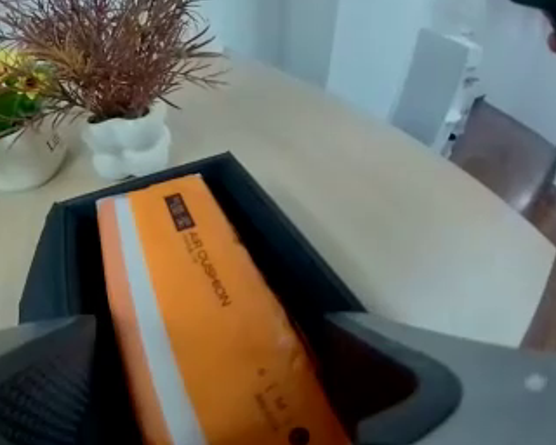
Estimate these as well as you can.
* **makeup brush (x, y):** No makeup brush visible.
* **further back: the spot at pixel [311, 171] or the spot at pixel [221, 425]:** spot at pixel [311, 171]
* **pixel of the box:** [65, 249]
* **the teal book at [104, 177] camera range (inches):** No teal book visible.
